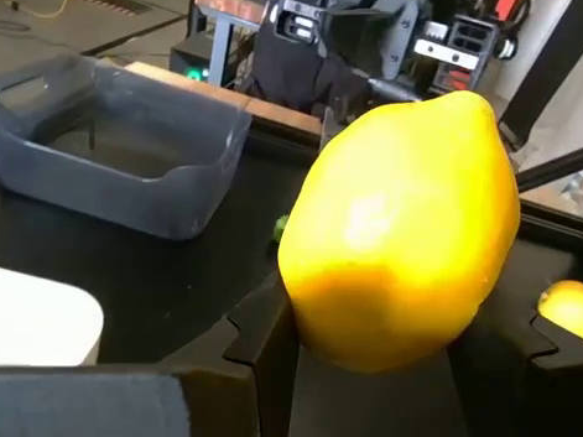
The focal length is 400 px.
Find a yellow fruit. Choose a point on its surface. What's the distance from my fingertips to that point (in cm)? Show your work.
Where the fingertips would meet: at (370, 287), depth ~ 11.0 cm
Yellow fruit: at (402, 227), depth ~ 7.2 cm
Ahead = object depth - fingertip depth = 7.2 - 11.0 = -3.8 cm
Right of the fingertips ~ 0.2 cm
Down from the fingertips ~ -1.7 cm
Total distance = sqrt(ahead**2 + right**2 + down**2) = sqrt((-3.8)**2 + 0.2**2 + (-1.7)**2) = 4.2 cm
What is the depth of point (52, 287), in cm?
18.0
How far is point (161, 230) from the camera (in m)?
0.334
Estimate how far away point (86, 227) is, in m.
0.325
